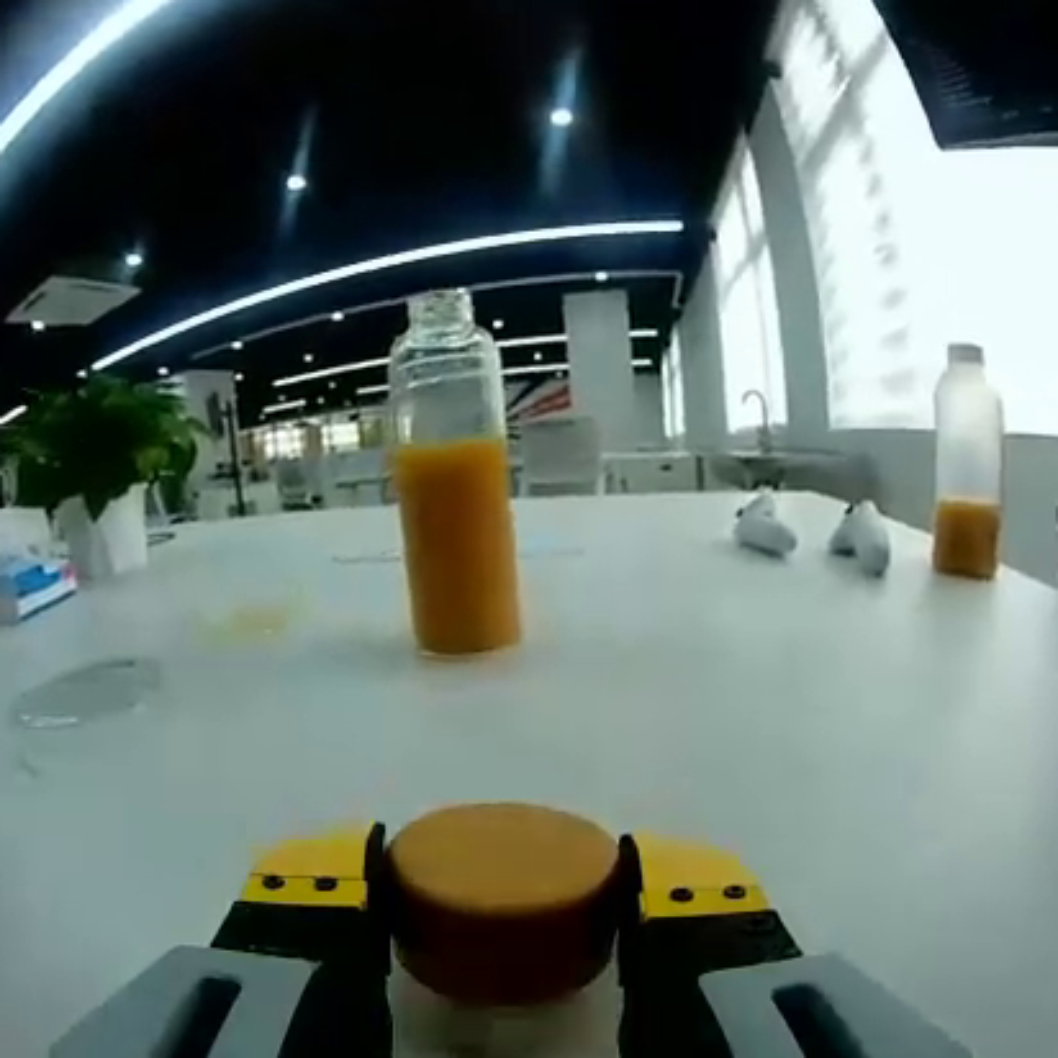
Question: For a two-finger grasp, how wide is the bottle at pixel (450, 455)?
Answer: 6 cm

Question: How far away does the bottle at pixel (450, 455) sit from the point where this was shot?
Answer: 28 cm

